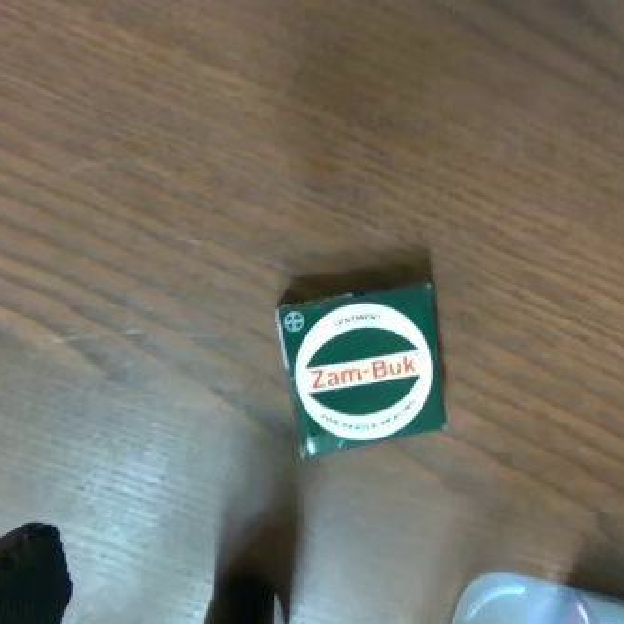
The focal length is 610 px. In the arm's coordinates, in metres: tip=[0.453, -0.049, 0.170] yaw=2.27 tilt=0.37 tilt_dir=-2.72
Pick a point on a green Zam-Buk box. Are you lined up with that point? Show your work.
Green Zam-Buk box: pixel (358, 338)
Going straight down, the gripper lands at: (296, 383)
Error right in the picture ≈ 0.025 m
Error up in the picture ≈ 0.018 m
Picture right, in the arm's axes = (cos(yaw), sin(yaw)) = (cos(2.27), sin(2.27)) = (-0.644, 0.765)
Picture up, in the arm's axes = (-sin(yaw), cos(yaw)) = (-0.765, -0.644)
Move = error right × picture right + error up × picture up = 0.025 × (-0.644, 0.765) + 0.018 × (-0.765, -0.644) = (-0.030, 0.008) m
Goal = tip + move = (0.453, -0.049) + (-0.030, 0.008) = (0.423, -0.041) m
Length of the move = √((-0.030)² + 0.008²) = 0.031 m
Lined up (within 0.02 m)? 0.031 ≥ 0.02, so no
